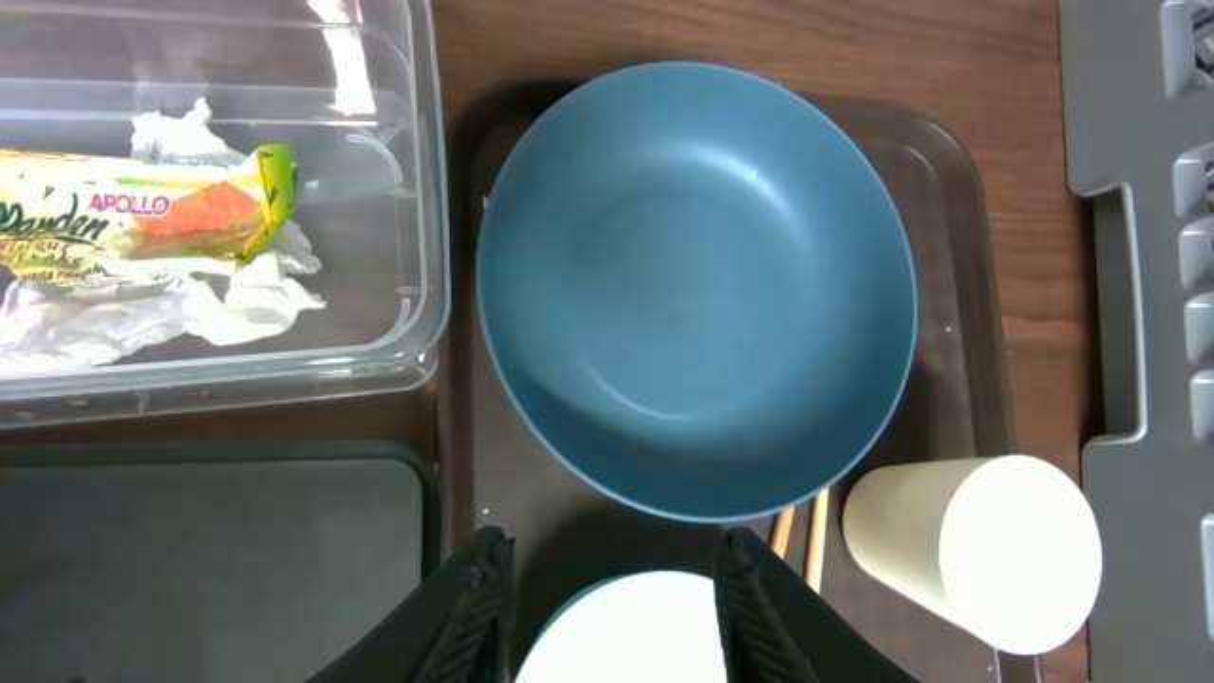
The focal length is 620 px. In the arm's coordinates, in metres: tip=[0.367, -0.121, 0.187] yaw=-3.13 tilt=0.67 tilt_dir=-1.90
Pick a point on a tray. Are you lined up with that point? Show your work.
Tray: pixel (588, 537)
Where the gripper would land if lowered straight down: (500, 486)
Offset right in the picture: about 0.041 m
Offset up in the picture: about -0.023 m
Picture right, in the arm's axes = (cos(yaw), sin(yaw)) = (cos(-3.13), sin(-3.13)) = (-1.000, -0.012)
Picture up, in the arm's axes = (-sin(yaw), cos(yaw)) = (0.012, -1.000)
Move = offset right * picture right + offset up * picture up = 0.041 * (-1.000, -0.012) + (-0.023) * (0.012, -1.000) = (-0.041, 0.023) m
Goal = tip + move = (0.367, -0.121) + (-0.041, 0.023) = (0.326, -0.098) m
Distance to move = sqrt((-0.041)^2 + 0.023^2) = 0.047 m
Lined up (within 0.02 m)? 0.047 >= 0.02, so no
